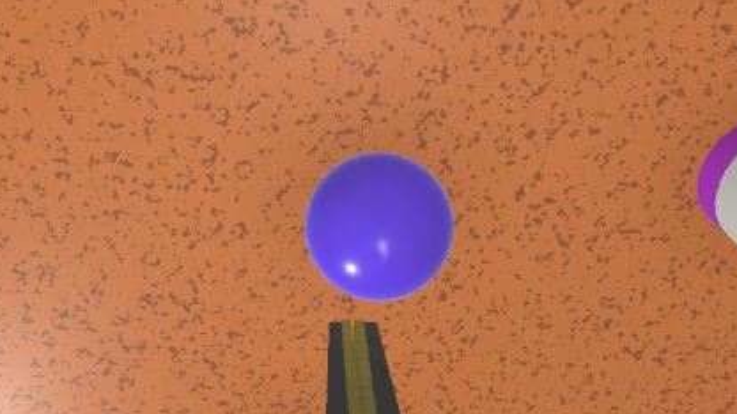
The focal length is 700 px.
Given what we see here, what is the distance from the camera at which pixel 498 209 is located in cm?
30.1

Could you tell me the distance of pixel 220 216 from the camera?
0.292 metres

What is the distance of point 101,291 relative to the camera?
30.4 centimetres

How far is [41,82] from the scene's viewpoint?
0.858ft

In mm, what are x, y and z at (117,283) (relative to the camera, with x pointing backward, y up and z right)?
(-303, -34, -111)

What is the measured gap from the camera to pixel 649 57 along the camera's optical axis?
27.7 cm

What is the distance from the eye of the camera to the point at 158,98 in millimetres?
268

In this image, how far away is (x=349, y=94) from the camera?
0.897ft

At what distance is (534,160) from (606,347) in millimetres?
107

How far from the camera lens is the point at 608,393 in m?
0.350

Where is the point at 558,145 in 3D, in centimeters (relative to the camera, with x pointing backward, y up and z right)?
(-29.0, 2.5, 7.7)

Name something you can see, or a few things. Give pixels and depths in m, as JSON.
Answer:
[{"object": "ball", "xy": [380, 227], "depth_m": 0.239}]
